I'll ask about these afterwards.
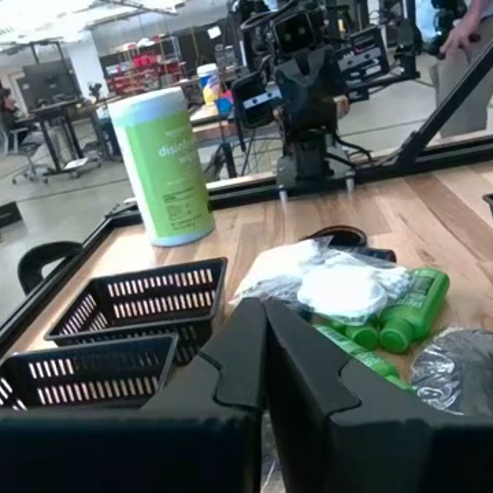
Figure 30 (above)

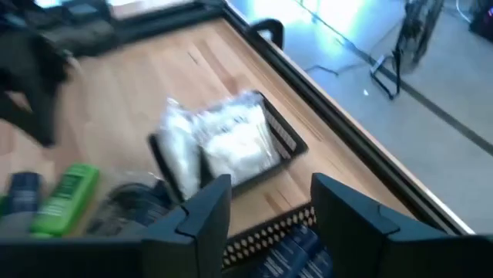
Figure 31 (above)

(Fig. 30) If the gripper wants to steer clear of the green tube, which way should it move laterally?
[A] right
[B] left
B
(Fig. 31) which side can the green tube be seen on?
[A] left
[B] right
A
